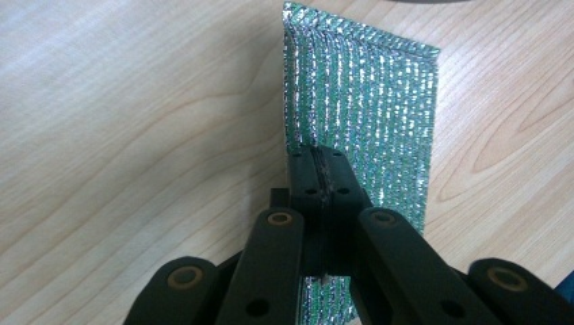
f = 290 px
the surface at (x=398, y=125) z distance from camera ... 14.5 cm
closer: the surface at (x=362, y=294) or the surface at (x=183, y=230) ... The surface at (x=362, y=294)
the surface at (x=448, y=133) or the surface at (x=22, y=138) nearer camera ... The surface at (x=22, y=138)
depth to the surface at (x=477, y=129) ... 16.9 cm
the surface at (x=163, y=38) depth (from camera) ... 12.3 cm
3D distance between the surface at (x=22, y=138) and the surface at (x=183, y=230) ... 7.4 cm
